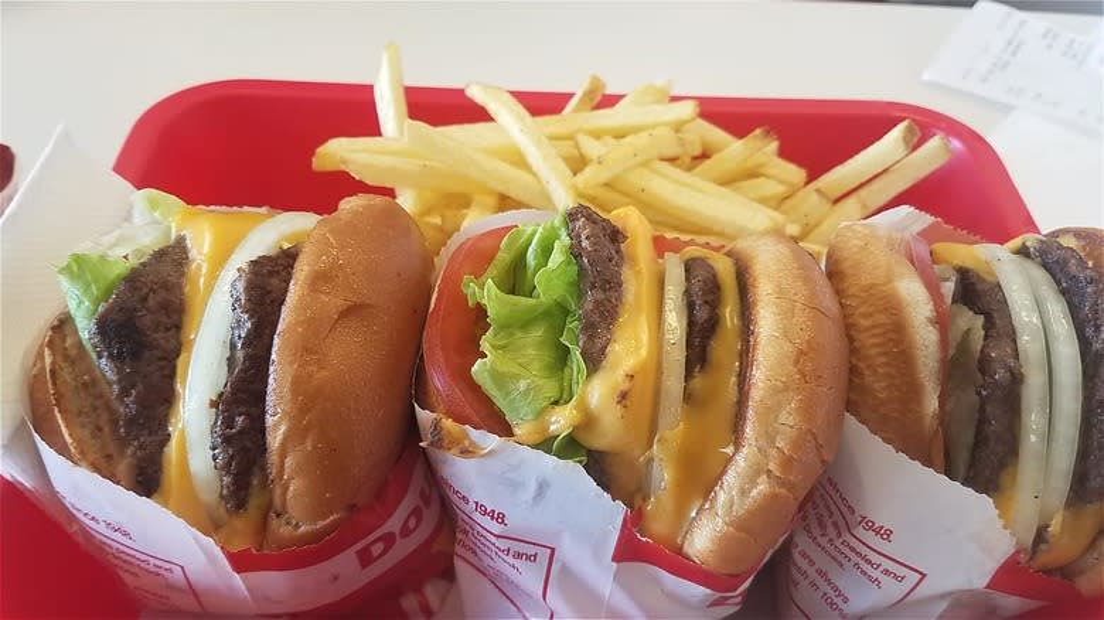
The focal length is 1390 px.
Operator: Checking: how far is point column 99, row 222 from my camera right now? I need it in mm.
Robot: 429 mm
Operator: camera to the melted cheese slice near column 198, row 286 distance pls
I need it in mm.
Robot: 388 mm
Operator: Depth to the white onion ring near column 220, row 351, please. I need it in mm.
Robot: 378 mm
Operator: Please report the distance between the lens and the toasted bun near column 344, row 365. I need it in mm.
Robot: 379 mm
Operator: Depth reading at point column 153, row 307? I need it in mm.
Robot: 381 mm
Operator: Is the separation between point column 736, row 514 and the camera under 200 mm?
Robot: No
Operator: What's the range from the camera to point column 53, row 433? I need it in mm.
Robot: 381 mm
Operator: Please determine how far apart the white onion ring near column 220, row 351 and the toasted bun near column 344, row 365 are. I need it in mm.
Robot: 34 mm
